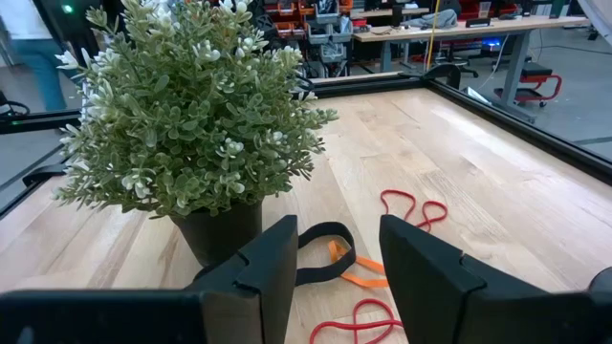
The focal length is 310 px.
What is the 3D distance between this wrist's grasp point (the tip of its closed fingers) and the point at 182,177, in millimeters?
106

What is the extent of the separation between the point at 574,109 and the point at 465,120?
3.04m

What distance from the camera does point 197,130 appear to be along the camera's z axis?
0.568ft

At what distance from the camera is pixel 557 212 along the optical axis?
0.32 metres

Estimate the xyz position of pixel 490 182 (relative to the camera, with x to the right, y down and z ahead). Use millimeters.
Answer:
(222, 11, 373)

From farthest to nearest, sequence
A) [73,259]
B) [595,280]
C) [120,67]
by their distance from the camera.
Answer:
[73,259] > [595,280] > [120,67]

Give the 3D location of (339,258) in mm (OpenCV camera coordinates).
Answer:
(29, 75, 276)

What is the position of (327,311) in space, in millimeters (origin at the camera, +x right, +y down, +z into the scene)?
(16, 106, 237)

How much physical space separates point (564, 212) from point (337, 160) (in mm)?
266

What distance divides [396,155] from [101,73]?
0.38m

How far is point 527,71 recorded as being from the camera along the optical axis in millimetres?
2777

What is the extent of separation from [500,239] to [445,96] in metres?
0.45

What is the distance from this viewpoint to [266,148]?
0.19 meters

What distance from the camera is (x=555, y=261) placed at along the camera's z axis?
0.26 meters

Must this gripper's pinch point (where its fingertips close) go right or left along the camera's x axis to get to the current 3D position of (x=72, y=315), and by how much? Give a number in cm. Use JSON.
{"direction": "left", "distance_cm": 3.8}

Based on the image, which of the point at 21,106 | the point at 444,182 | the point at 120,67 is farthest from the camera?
the point at 21,106

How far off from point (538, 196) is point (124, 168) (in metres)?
0.40

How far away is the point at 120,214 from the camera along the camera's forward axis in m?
0.36

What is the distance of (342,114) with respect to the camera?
2.013 ft

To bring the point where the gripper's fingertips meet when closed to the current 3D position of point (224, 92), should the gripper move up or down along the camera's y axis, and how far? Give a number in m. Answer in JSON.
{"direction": "up", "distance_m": 0.066}

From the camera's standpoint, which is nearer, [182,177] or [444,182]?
[182,177]

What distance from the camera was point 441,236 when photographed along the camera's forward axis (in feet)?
0.98

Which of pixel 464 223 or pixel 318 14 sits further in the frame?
pixel 318 14

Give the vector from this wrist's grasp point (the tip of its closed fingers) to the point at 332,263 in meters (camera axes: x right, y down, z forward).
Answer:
(0.011, 0.058, 0.154)

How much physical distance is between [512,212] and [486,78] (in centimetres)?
376.9

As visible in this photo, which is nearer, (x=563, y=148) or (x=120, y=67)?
(x=120, y=67)

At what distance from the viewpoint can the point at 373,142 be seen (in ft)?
1.61
